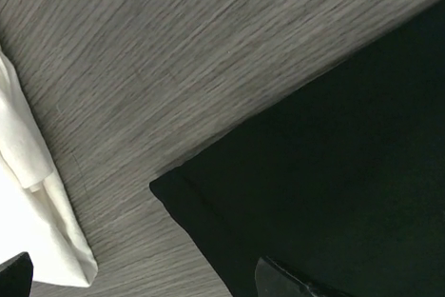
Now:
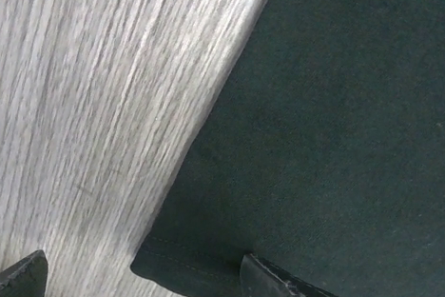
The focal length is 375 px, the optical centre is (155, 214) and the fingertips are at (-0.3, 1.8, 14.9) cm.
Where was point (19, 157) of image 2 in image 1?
[102, 16]
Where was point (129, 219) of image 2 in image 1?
[160, 121]
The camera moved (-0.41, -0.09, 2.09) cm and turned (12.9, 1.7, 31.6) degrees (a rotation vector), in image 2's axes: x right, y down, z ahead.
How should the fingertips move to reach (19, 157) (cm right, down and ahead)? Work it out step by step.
Same point in image 1: (102, 16)
Lens distortion: small
Corrected for the turn = (102, 16) rotated by (-12.9, -1.7, -31.6) degrees = (27, 163)
Shift in x = 27 - 19 = 8 px, too small to triangulate
Estimated depth ≈ 14.3 cm
Right of the camera = (x - centre x) × depth / focal length = (19 - 155) × 14.3 / 375 = -5.2 cm
Down from the camera = (y - centre y) × depth / focal length = (157 - 214) × 14.3 / 375 = -2.2 cm
Offset = (right, down, depth) - fingertips = (-5.2, -2.2, 14.3) - (-0.3, 1.8, 14.9) = (-4.9, -4.0, -0.6) cm
Would the fingertips close on that exact spot? no
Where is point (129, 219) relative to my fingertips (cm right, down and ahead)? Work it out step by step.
Same point in image 1: (160, 121)
Lens distortion: small
Corrected for the turn = (160, 121) rotated by (-12.9, -1.7, -31.6) degrees = (124, 217)
Shift in x = 124 - 129 = -5 px, too small to triangulate
Estimated depth ≈ 15.0 cm
Right of the camera = (x - centre x) × depth / focal length = (129 - 155) × 15.0 / 375 = -1.0 cm
Down from the camera = (y - centre y) × depth / focal length = (219 - 214) × 15.0 / 375 = 0.2 cm
Offset = (right, down, depth) - fingertips = (-1.0, 0.2, 15.0) - (-0.3, 1.8, 14.9) = (-0.7, -1.6, 0.1) cm
Would the fingertips close on that exact spot? maybe
